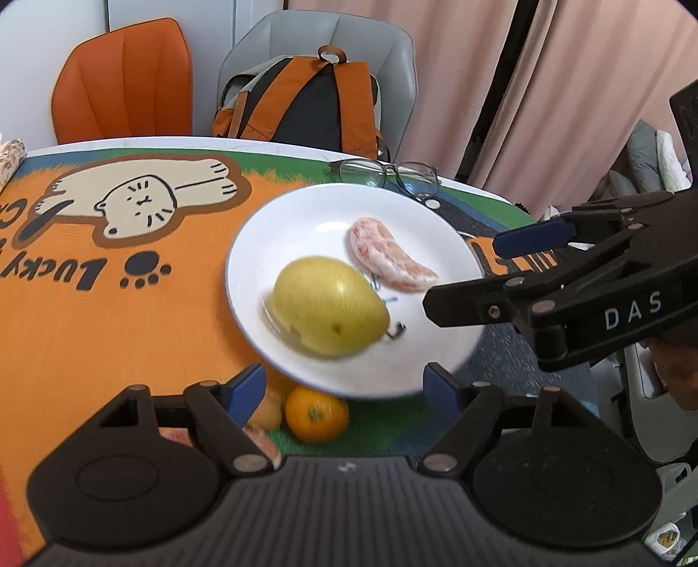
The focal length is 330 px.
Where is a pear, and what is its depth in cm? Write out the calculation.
Position in the image: (323, 300)
Edges: (291, 262), (360, 350)
Size in the image = √((360 - 291)² + (350 - 262)²) = 112 px
Physical size ≈ 7.3 cm
Distance from the camera = focal length · physical size / size in the image = 330 · 7.3 / 112 = 21.5 cm
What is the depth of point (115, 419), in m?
0.068
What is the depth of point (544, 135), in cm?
124.2
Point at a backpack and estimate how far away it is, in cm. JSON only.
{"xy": [311, 101], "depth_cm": 56.5}
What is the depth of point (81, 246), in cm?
26.2
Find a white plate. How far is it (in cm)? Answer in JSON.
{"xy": [309, 221], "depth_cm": 29.0}
